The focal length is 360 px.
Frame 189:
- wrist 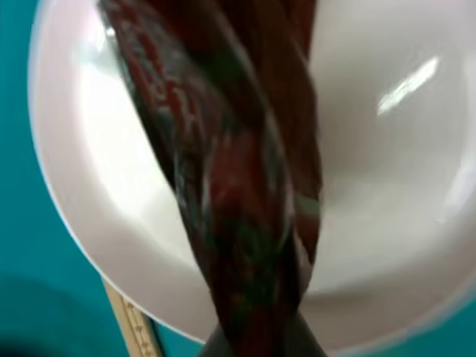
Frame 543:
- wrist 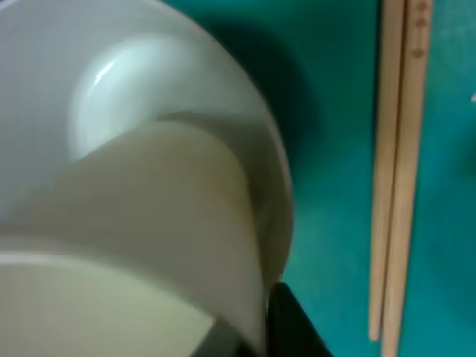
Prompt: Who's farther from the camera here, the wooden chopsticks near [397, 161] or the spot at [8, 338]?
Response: The wooden chopsticks near [397, 161].

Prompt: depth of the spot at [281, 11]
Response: Roughly 4.9 inches.

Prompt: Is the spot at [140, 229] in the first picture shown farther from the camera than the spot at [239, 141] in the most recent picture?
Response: Yes.

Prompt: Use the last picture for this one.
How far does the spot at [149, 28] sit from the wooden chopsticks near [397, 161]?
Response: Roughly 4.0 inches.

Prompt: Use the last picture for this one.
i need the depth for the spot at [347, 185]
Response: Roughly 5.4 inches.

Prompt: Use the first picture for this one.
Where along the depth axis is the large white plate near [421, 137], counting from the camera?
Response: Roughly 5.0 inches.

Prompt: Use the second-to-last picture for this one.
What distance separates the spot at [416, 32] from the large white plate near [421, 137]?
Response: Roughly 1.5 inches.

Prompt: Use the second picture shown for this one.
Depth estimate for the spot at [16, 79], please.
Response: Roughly 5.1 inches.

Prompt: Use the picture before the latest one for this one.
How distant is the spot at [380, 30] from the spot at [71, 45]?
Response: Roughly 4.9 inches.

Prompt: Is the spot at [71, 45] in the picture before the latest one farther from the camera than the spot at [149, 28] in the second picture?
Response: Yes.

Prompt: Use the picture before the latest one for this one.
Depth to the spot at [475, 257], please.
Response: Roughly 4.8 inches.

